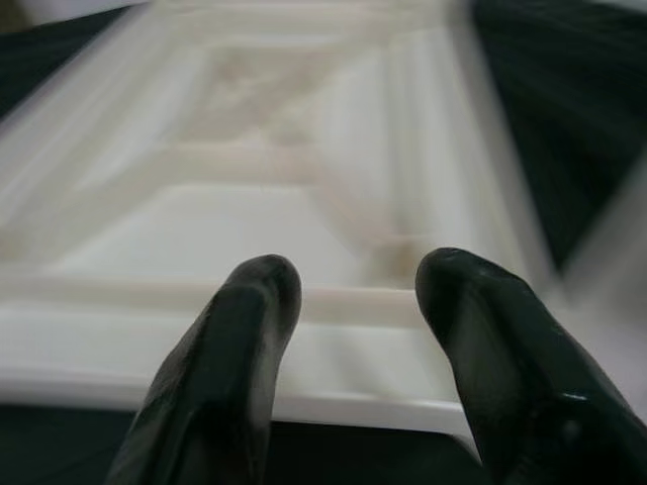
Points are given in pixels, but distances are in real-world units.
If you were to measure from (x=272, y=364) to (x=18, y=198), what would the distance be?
21.0cm

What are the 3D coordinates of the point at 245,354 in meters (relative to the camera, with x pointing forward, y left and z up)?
(0.062, 0.013, -0.017)

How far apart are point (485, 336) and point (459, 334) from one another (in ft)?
0.04

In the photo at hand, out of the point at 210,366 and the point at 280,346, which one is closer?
the point at 210,366

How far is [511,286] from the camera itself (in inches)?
2.86

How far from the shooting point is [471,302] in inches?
2.96

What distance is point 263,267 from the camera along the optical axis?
3.51 inches

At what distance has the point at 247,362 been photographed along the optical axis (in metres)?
0.06

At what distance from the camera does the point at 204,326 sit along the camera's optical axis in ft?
0.22

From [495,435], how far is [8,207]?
0.24m

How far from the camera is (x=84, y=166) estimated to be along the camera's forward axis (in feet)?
0.75

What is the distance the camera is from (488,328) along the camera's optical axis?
68 mm

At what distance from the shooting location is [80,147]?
0.24 m

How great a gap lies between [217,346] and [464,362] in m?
0.05

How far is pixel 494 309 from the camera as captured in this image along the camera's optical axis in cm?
6.9

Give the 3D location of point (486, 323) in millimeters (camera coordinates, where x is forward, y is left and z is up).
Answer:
(69, -27, -14)

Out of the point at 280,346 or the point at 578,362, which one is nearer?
the point at 578,362

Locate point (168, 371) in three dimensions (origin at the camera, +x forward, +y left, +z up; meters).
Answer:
(0.063, 0.024, -0.020)

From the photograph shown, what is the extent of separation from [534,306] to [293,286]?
50 mm

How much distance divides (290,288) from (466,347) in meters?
0.04
